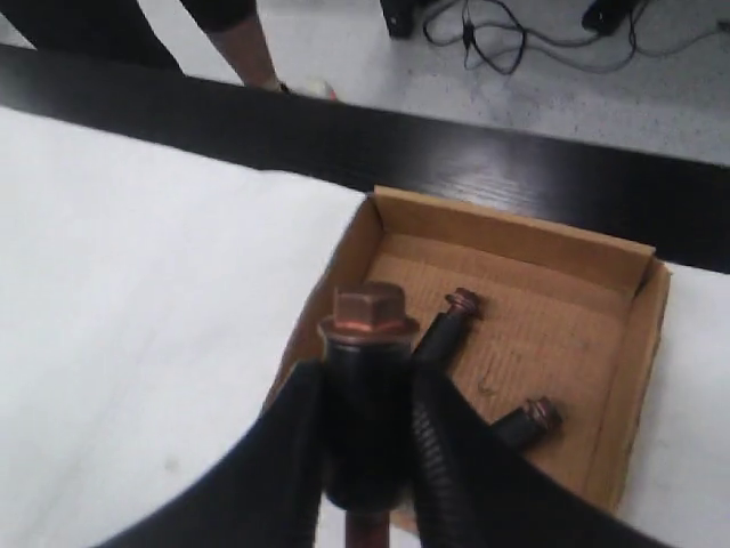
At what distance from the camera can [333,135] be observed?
411mm

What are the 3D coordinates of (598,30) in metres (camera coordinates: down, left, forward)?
(-0.498, -0.532, 1.291)

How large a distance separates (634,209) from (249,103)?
291mm

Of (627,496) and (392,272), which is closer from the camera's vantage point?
(627,496)

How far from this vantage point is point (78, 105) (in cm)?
49.7

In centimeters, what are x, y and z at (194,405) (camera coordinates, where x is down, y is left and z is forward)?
(9.3, 10.1, 33.5)

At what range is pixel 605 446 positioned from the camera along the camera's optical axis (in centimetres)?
25.9

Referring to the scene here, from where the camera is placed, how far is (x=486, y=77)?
1.313 metres

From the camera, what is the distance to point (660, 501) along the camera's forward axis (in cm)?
25.7

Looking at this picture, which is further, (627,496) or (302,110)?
(302,110)

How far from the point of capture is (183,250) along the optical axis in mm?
391

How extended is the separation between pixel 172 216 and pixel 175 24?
1.498 metres

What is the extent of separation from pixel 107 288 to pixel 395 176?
0.700 feet

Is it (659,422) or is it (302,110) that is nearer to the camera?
(659,422)

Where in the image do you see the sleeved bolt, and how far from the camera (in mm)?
(370, 311), 105 mm

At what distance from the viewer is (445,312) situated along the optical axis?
0.322 meters

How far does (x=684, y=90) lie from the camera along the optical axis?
46.24 inches

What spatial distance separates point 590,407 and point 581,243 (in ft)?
0.266
